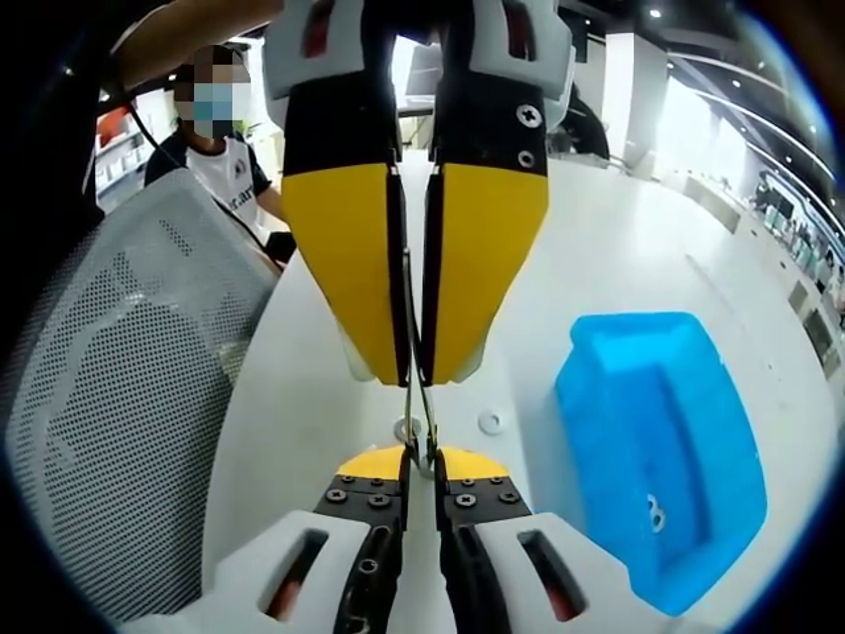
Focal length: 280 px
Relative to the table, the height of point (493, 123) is 14.4 cm.
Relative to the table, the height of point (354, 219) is 12.8 cm.
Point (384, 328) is 10.8 cm above the table.
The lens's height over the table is 14.9 cm.
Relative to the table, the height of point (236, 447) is 0.0 cm.
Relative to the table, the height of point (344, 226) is 12.7 cm.
